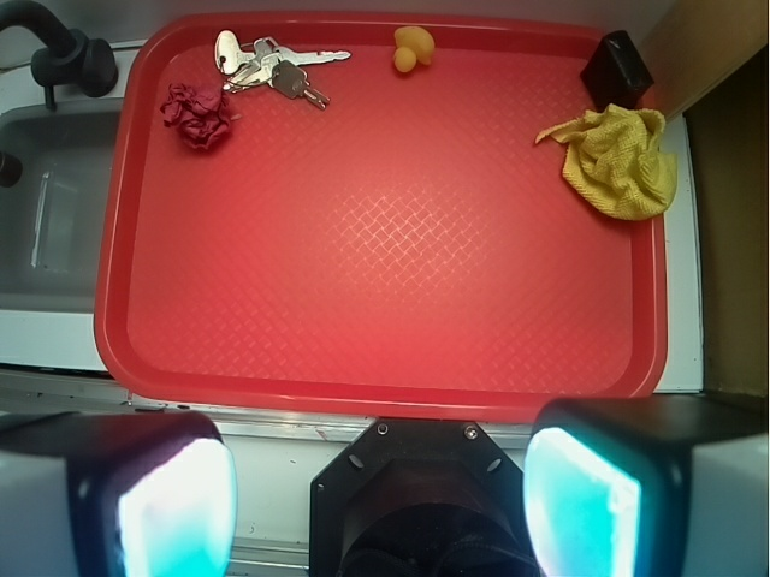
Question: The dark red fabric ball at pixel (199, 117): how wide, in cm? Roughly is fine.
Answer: approximately 6cm

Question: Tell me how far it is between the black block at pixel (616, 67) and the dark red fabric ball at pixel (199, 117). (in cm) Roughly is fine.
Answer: approximately 31cm

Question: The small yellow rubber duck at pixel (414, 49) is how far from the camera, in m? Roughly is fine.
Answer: approximately 0.30m

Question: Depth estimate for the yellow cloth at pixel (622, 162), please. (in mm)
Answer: approximately 258mm

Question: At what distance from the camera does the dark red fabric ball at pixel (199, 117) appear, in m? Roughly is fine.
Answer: approximately 0.30m

